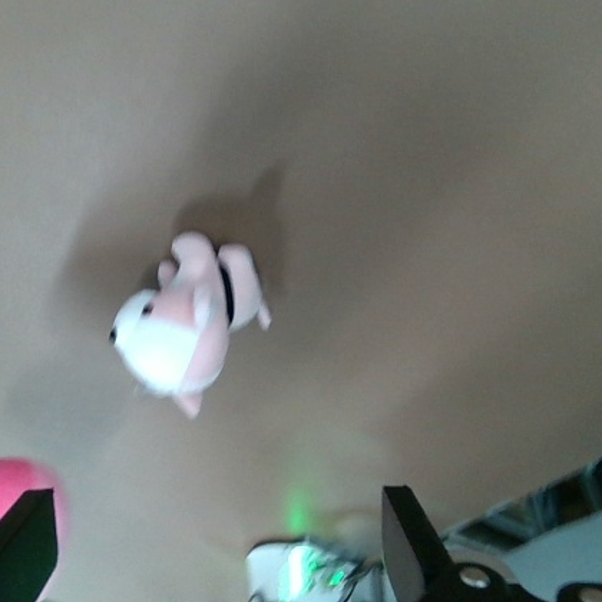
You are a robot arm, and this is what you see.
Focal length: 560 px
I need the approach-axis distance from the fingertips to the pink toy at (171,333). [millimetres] Approximately 362 millimetres.
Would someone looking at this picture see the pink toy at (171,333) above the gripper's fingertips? Yes.
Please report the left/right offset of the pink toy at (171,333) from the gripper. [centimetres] Left: 6.5 centimetres.
